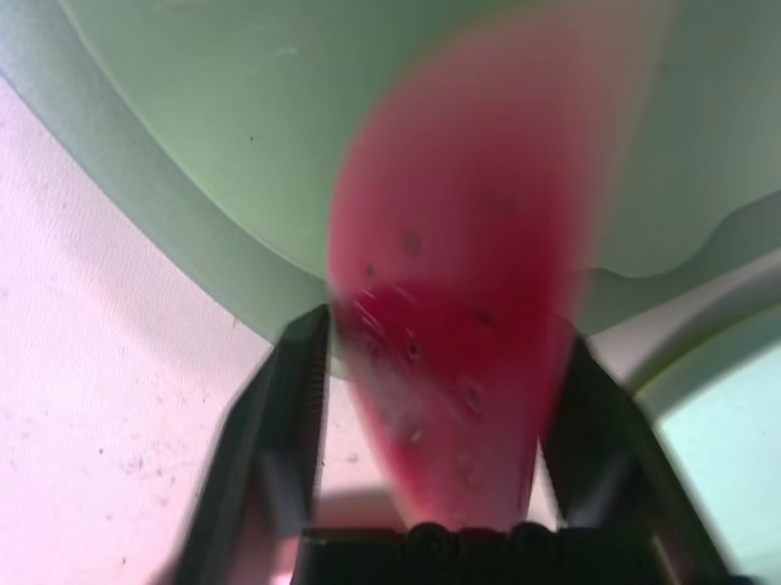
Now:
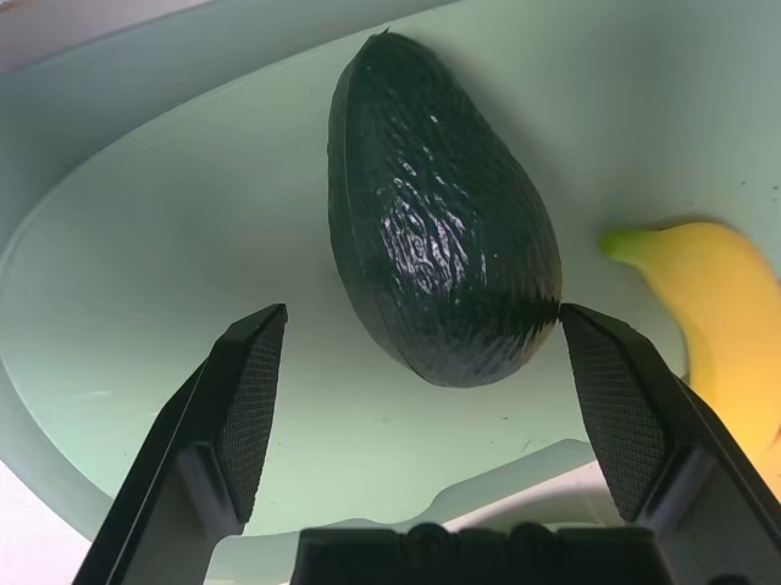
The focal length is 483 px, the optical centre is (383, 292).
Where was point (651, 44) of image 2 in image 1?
out of view
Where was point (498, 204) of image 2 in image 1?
out of view
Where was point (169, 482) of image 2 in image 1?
on the gripper
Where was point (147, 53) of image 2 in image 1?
out of view
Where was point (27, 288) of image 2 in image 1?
out of view
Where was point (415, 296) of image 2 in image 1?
out of view
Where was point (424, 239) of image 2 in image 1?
out of view
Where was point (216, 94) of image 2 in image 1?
out of view
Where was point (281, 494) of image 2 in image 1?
hidden
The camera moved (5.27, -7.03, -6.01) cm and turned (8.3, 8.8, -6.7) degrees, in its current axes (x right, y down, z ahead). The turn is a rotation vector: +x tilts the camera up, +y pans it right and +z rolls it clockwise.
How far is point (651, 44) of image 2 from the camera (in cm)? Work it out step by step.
Same point in image 1: out of view, so can't triangulate
Depth ≈ 14.6 cm
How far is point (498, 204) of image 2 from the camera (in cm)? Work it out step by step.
Same point in image 1: out of view, so can't triangulate
Depth ≈ 11.0 cm
